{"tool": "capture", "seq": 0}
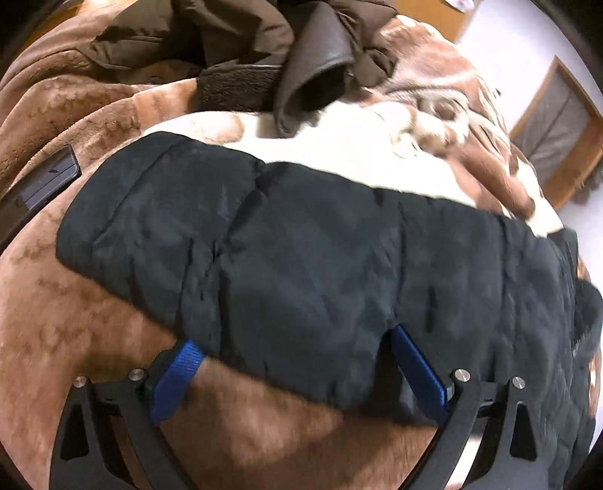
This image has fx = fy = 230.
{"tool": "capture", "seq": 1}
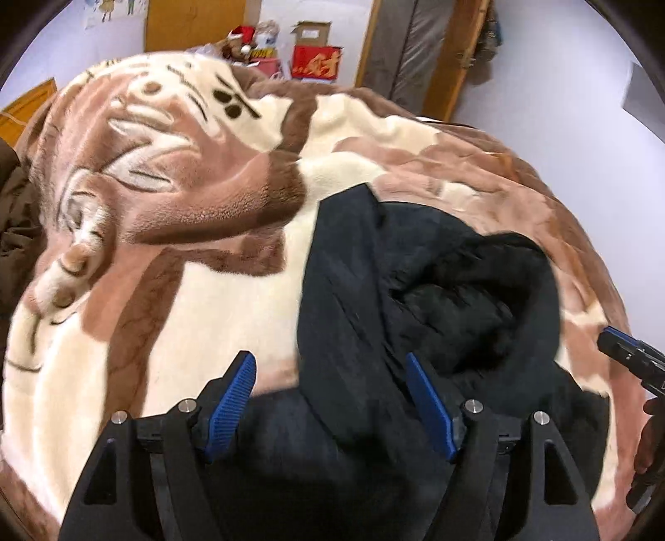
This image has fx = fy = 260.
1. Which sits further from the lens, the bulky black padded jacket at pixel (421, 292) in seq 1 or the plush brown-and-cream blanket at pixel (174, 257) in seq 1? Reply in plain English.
Depth comparison of the plush brown-and-cream blanket at pixel (174, 257) in seq 1 and the bulky black padded jacket at pixel (421, 292) in seq 1: the farther is the plush brown-and-cream blanket.
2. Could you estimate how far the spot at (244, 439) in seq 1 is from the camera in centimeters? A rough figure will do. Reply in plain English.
The camera is separated from the spot at (244, 439) in seq 1 by 15 cm.
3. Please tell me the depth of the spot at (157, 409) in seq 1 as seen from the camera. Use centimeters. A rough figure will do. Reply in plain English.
In camera coordinates, the spot at (157, 409) in seq 1 has a depth of 17 cm.
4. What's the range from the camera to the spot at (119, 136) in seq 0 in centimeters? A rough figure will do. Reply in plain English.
The camera's distance to the spot at (119, 136) in seq 0 comes out to 14 cm.
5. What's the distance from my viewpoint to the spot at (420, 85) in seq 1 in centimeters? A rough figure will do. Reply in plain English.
The camera's distance to the spot at (420, 85) in seq 1 comes out to 200 cm.
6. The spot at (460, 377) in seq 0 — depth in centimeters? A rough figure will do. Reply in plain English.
The distance between the lens and the spot at (460, 377) in seq 0 is 6 cm.
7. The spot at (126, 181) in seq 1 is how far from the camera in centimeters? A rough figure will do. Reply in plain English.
The depth of the spot at (126, 181) in seq 1 is 24 cm.
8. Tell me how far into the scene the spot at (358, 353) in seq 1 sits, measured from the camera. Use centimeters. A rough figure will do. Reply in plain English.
Relative to the camera, the spot at (358, 353) in seq 1 sits at a depth of 18 cm.
